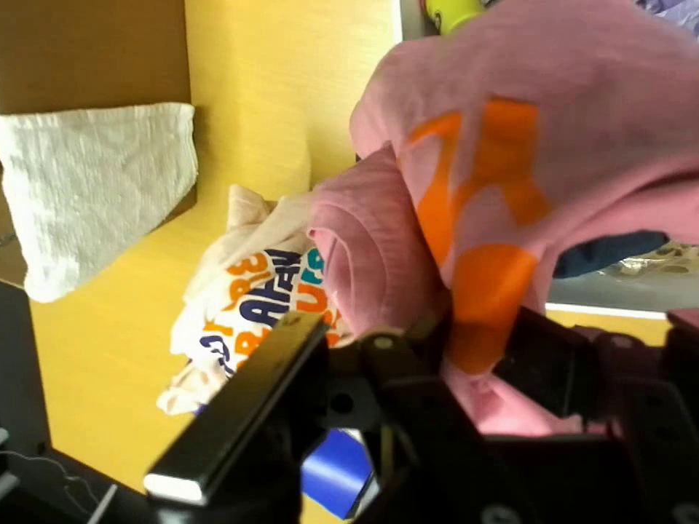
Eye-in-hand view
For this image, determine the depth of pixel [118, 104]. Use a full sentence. Along the camera's viewing axis, pixel [118, 104] is 59.7 cm out.
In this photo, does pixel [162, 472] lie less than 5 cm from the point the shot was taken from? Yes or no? no
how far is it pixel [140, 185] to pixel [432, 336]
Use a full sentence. The direct distance between pixel [140, 185] and pixel [432, 336] works out to 56.5 cm.
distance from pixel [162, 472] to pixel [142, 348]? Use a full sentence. Pixel [142, 348] lies at a distance from pixel [162, 472] of about 100.2 cm.
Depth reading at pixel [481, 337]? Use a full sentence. The estimated depth of pixel [481, 337] from the camera is 14.0 cm.
